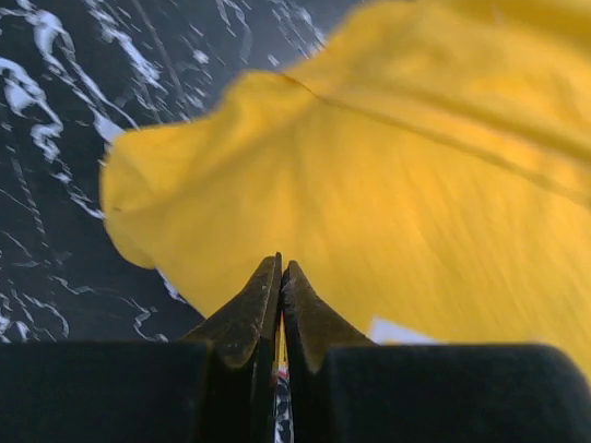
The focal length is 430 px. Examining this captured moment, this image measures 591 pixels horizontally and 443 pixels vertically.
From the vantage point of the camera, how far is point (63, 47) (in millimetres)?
273

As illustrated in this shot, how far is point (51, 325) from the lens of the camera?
30.4 centimetres

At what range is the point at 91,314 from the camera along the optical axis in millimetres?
306

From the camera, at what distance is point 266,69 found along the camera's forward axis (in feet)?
0.95

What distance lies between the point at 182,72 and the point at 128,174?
7.8cm

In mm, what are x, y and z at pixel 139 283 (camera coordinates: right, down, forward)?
(-112, 44, 306)

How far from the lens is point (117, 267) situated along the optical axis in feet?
0.99

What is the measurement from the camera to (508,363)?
3.3 centimetres

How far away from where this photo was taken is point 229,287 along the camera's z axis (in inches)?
8.75

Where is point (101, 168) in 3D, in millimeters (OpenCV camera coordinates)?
(-133, -36, 288)

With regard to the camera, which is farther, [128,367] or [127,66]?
[127,66]

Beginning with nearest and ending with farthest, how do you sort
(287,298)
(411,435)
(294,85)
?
1. (411,435)
2. (287,298)
3. (294,85)

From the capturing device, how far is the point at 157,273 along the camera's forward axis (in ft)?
1.00

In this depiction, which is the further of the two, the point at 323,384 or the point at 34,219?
the point at 34,219

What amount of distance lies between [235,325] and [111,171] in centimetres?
22.7

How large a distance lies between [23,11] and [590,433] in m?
0.34

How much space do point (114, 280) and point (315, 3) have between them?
0.24 m
